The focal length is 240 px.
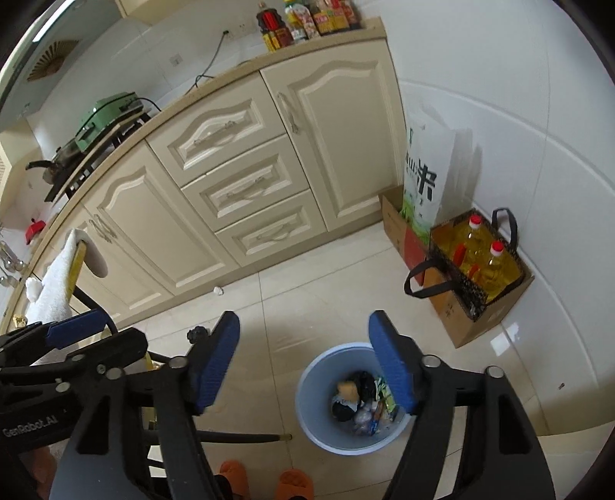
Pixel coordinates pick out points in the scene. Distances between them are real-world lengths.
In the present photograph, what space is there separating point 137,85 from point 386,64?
1.13 m

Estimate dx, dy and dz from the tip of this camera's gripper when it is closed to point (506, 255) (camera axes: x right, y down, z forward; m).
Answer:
(0.485, -0.029, 0.282)

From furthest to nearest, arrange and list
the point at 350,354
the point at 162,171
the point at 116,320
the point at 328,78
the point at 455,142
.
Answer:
the point at 116,320, the point at 162,171, the point at 328,78, the point at 350,354, the point at 455,142

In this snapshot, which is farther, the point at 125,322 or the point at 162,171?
the point at 125,322

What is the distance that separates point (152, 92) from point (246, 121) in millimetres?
751

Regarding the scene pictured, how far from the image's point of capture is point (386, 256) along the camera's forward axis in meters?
0.88

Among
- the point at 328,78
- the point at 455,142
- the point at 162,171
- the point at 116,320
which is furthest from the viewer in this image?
the point at 116,320

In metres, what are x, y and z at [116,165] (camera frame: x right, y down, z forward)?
(-0.599, -0.281, 0.554)

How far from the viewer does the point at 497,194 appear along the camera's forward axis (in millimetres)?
409

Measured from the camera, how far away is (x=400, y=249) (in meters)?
0.83

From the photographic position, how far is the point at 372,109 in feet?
2.07

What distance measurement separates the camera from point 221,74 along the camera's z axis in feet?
1.60

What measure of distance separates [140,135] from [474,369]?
1.21 m

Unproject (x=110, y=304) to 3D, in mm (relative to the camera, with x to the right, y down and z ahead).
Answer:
(-1055, 287, 972)

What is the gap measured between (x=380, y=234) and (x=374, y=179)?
24.2 cm

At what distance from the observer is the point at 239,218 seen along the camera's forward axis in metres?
0.82

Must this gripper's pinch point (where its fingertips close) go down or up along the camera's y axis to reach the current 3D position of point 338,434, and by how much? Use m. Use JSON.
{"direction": "down", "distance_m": 0.403}

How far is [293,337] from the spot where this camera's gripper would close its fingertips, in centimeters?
71.9

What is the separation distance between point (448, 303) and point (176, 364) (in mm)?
669

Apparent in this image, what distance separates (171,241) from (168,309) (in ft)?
1.63

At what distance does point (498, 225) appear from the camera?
442 millimetres

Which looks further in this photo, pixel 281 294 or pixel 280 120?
pixel 281 294

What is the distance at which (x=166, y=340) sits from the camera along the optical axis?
0.98 metres

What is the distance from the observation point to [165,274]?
923 millimetres

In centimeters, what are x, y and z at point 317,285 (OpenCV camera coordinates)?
(6.0, 12.6, 90.9)

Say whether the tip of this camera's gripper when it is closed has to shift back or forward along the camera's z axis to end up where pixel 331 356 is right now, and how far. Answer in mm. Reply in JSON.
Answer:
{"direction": "forward", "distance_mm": 347}
